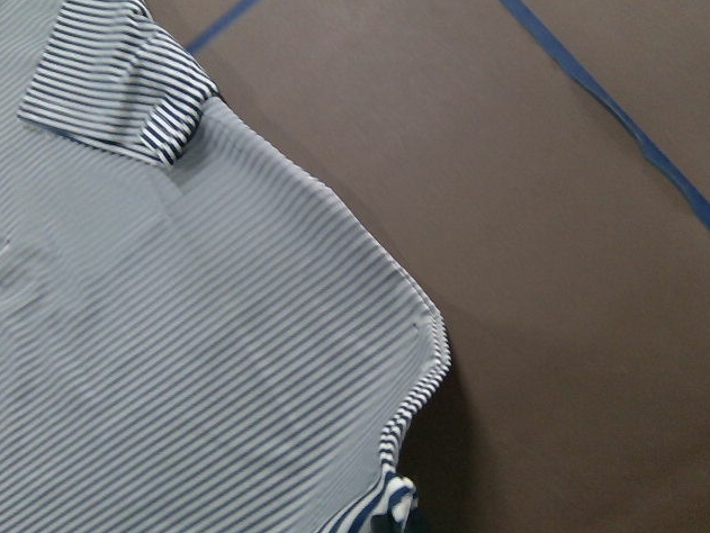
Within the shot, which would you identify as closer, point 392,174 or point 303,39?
point 392,174

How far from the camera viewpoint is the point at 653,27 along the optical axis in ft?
0.997

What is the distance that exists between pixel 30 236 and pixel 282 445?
24.6cm

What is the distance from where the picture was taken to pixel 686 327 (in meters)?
0.276

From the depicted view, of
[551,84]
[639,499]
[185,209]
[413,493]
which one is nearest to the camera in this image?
[413,493]

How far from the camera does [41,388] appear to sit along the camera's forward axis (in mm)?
360

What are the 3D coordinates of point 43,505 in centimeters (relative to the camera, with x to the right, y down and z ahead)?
(-20.7, 15.9, 34.4)

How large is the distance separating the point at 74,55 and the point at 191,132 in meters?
0.133

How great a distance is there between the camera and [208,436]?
1.065ft

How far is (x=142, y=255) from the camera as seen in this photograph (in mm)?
358

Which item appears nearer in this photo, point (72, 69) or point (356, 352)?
point (356, 352)

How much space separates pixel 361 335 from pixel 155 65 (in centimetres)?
24.0

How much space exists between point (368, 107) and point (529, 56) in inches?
4.08

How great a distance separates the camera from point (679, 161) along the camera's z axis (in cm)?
28.9

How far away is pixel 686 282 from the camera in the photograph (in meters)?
0.279

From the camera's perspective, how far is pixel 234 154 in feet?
1.152

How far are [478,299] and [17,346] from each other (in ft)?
1.057

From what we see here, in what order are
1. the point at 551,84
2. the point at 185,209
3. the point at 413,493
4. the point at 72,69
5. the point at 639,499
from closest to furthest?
the point at 413,493 → the point at 639,499 → the point at 551,84 → the point at 185,209 → the point at 72,69

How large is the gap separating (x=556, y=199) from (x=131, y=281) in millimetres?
280

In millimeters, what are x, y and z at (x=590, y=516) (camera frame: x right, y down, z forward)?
(123, 131, 272)

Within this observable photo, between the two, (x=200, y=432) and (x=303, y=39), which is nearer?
(x=200, y=432)

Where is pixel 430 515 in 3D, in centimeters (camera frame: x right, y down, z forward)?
(4.2, 13.9, 29.1)

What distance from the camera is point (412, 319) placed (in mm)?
307
